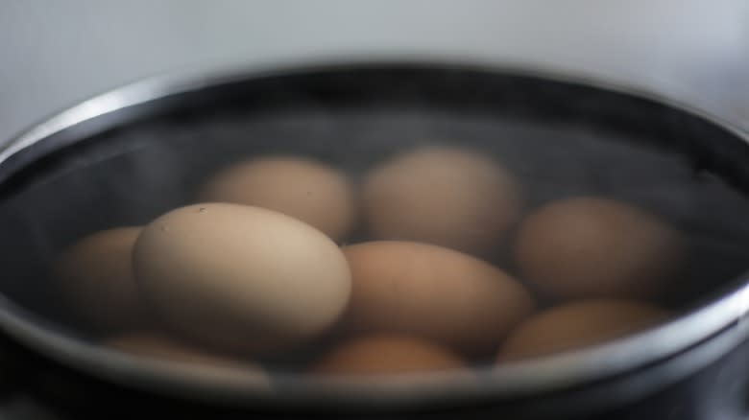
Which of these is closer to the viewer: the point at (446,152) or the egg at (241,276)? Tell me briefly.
The nearer one is the egg at (241,276).

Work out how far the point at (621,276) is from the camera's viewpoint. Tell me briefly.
0.33 meters.

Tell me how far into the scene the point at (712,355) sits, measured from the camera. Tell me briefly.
Close to 0.26 meters.

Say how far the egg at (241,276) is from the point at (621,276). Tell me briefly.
roughly 0.11 meters

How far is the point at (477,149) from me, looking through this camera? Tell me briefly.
0.40 meters, roughly.

